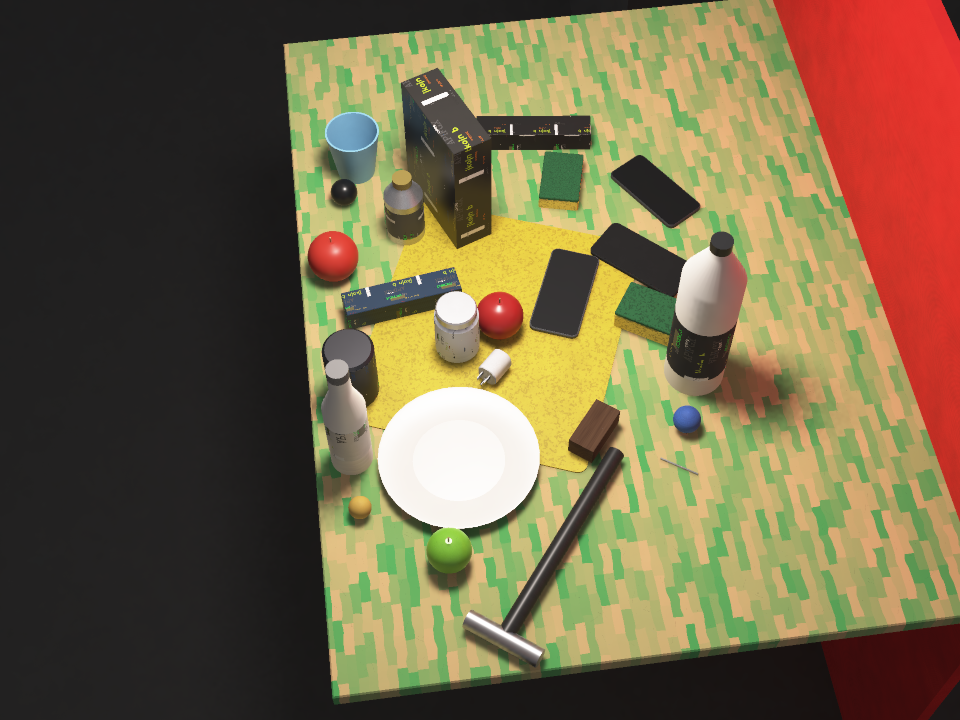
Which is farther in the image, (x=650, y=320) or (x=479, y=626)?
(x=650, y=320)

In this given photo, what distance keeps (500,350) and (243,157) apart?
1.510m

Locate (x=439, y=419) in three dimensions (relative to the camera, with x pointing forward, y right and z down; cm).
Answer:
(199.2, -5.9, 8.6)

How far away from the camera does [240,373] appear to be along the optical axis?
2.983m

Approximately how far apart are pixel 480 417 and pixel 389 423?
0.432 feet

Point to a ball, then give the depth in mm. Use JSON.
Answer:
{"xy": [359, 507], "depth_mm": 1890}

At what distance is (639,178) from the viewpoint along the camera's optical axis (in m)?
2.239

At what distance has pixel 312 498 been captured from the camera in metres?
2.815

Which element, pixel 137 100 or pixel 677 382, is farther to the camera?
pixel 137 100

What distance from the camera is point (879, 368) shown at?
6.705 ft

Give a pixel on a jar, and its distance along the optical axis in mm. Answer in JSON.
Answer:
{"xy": [456, 327], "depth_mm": 1972}

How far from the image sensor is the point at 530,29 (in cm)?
244.1

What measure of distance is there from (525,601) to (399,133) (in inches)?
34.45

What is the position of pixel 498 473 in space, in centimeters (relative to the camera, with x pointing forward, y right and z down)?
(194.5, 2.6, 16.0)

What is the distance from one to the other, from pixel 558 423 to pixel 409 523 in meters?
0.264

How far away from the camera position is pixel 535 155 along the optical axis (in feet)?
7.477

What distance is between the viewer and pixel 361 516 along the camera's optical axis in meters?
1.895

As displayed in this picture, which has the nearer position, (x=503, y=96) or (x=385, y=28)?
(x=503, y=96)

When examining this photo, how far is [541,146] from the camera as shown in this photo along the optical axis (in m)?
2.278
